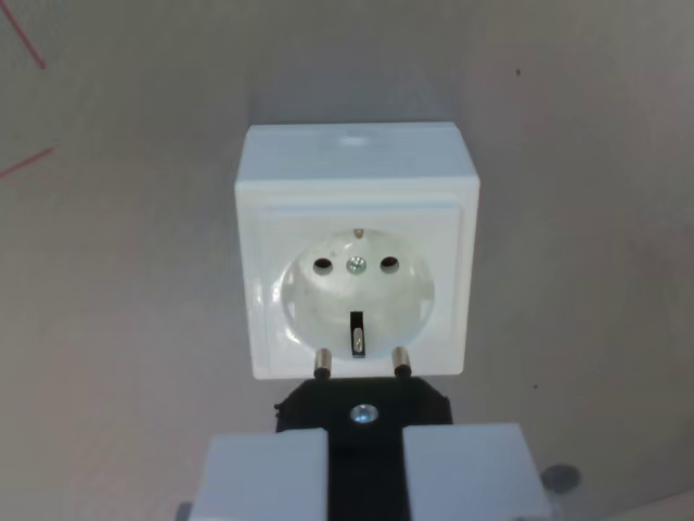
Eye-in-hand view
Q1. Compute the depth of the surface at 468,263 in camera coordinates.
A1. 17.0 centimetres

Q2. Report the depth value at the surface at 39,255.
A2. 22.0 centimetres

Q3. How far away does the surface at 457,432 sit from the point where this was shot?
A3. 10.3 centimetres

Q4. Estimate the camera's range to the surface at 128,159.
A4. 20.5 centimetres

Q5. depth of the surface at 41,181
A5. 20.8 centimetres

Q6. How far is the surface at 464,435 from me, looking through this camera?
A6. 10.2 centimetres

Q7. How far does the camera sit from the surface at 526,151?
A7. 20.8 centimetres

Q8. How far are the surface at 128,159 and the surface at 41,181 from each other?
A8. 2.9 centimetres

